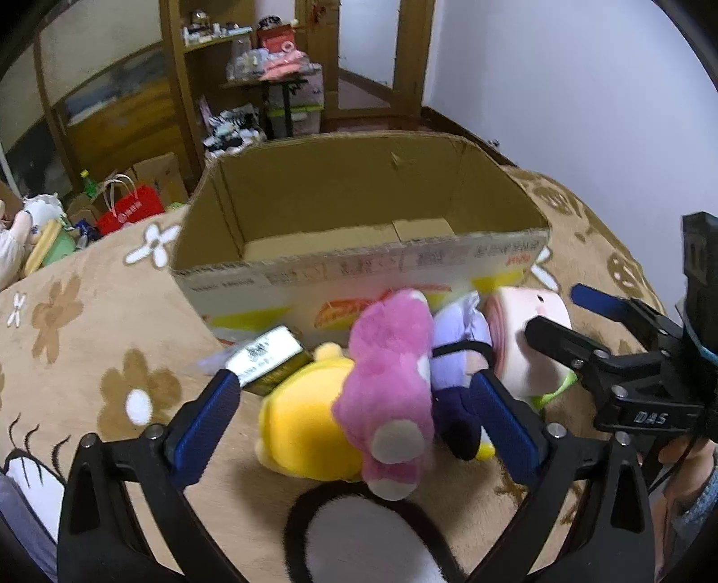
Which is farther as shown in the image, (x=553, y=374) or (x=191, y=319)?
(x=191, y=319)

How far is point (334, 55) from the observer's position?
1253 mm

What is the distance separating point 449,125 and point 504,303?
6.311ft

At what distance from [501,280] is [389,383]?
0.133 metres

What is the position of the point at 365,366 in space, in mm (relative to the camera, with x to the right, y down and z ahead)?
(4, 34, 126)

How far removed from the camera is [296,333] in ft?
0.610

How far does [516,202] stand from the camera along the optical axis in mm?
184

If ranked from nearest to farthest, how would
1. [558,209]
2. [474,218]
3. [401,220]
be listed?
[474,218], [401,220], [558,209]

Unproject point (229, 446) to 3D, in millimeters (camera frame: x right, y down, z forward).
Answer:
(-94, 115, 168)

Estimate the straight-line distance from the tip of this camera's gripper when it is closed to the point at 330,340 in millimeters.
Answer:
74

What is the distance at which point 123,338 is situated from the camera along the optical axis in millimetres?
212

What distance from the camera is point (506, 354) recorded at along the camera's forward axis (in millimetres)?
145

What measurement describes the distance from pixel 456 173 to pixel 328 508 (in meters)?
0.323

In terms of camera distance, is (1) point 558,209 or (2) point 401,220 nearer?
(2) point 401,220

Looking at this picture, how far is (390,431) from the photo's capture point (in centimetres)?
8.4

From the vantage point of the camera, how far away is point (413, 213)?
11.98 inches

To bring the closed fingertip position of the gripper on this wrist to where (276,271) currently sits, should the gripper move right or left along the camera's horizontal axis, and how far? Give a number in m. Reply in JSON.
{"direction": "left", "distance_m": 0.040}

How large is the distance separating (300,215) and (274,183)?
0.048m

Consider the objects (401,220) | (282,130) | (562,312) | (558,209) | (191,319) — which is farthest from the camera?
(282,130)

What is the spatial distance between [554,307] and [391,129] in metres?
1.826

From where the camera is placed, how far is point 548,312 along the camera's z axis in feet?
0.481

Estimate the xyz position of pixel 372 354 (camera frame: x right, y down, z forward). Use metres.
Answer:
(0.008, 0.029, 0.132)

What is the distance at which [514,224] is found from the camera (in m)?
0.192

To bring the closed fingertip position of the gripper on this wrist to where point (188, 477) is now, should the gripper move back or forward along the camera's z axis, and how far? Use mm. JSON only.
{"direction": "back", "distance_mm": 75}

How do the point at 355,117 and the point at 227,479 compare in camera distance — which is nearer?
the point at 227,479

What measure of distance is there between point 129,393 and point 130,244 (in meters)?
0.222

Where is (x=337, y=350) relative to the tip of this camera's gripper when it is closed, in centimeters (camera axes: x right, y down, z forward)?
(-1.2, 0.3, 4.7)
